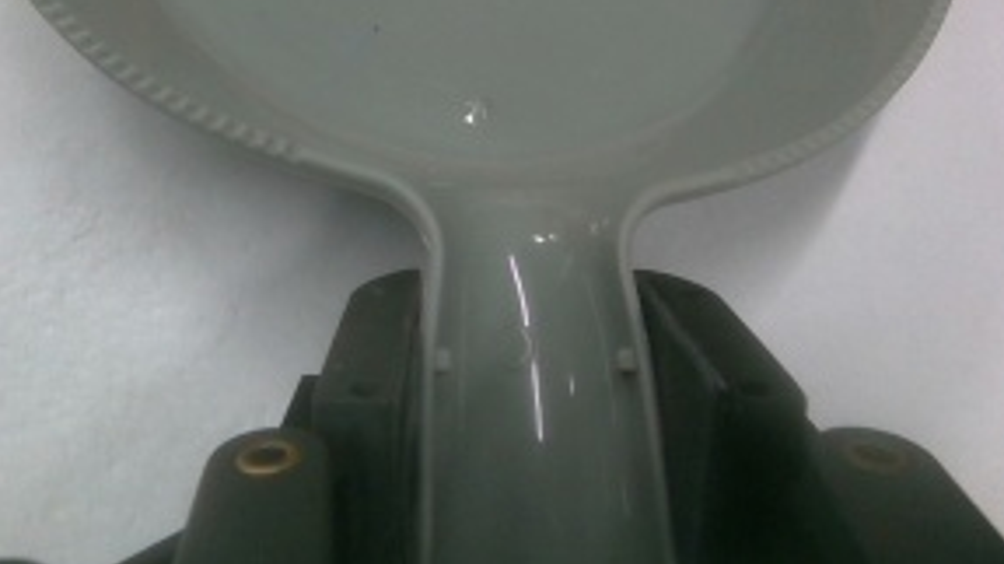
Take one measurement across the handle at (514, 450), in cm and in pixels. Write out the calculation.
Real size ≈ 2.4 cm
Edge pixels: (425, 450), (655, 450)
Size in pixels = 655 - 425 = 230 px
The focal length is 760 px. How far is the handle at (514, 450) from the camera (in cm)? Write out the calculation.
Distance from the camera = focal length · real size / size in pixels = 760 · 2.4 / 230 = 7.9 cm
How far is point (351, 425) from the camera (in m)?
0.072
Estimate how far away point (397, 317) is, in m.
0.090
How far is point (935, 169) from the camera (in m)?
0.152
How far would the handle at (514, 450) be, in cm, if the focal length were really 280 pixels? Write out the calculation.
Distance from the camera = focal length · real size / size in pixels = 280 · 2.4 / 230 = 2.9 cm
